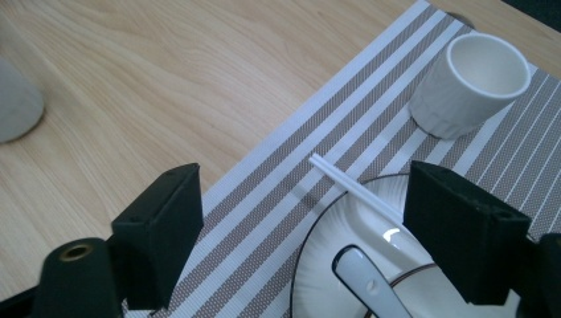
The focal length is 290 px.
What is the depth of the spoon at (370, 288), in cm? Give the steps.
True size ~ 1.5 cm
Endpoints: (359, 299), (383, 277)
Size in pixels = sqrt((383 - 359)**2 + (299 - 277)**2) = 33 px
Distance from the camera = focal length * true size / size in pixels = 290 * 1.5 / 33 = 13.2 cm
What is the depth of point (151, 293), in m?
0.065
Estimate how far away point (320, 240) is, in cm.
20.3
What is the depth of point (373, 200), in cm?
19.8
